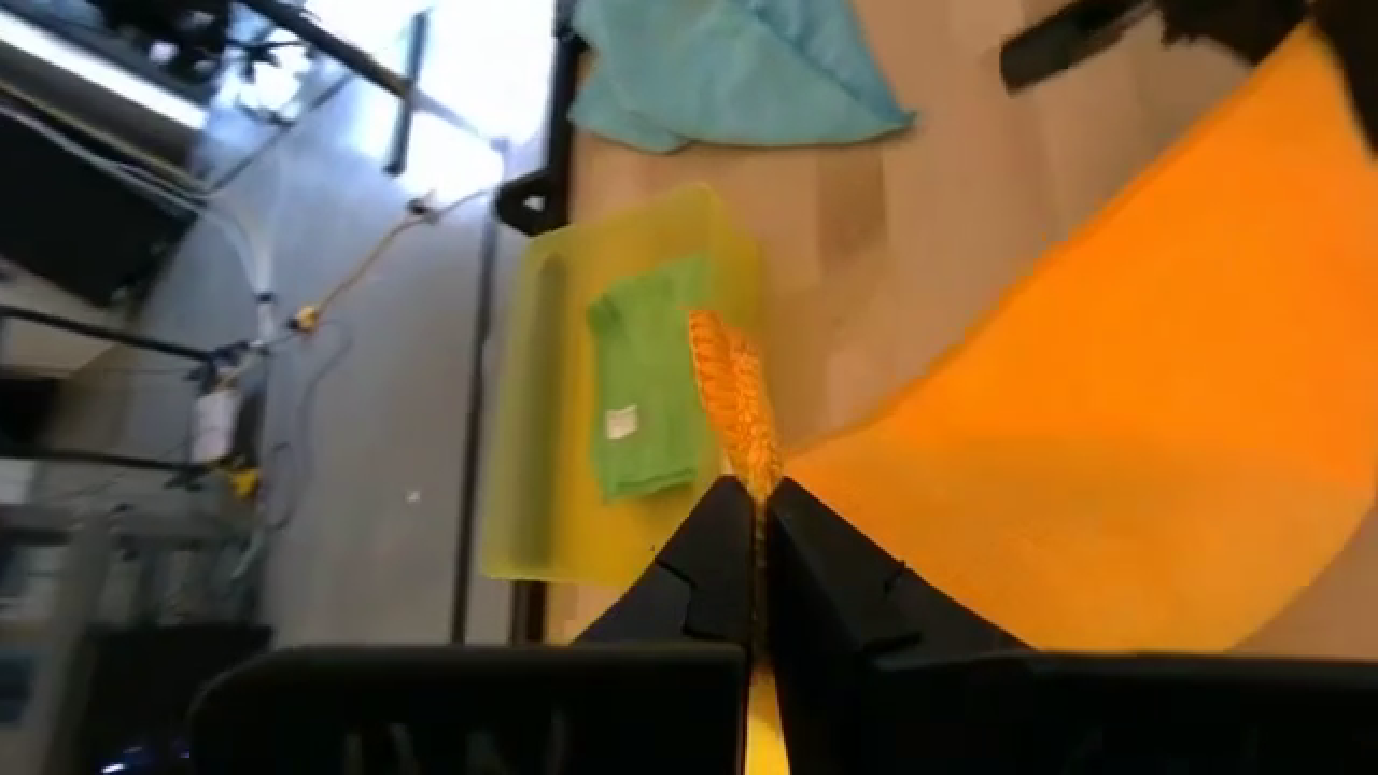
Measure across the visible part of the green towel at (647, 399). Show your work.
True size: about 15.4 cm
Edge pixels: (647, 274), (647, 494)
Size in the image = 494 - 274 = 220 px
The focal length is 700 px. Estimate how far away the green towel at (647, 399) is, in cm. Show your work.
Depth = focal length * true size / size in the image = 700 * 15.4 / 220 = 49.0 cm
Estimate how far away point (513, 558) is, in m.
0.50
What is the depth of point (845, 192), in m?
0.46
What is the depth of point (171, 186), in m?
3.97
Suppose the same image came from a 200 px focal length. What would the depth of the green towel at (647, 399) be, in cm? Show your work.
Depth = focal length * true size / size in the image = 200 * 15.4 / 220 = 14.0 cm
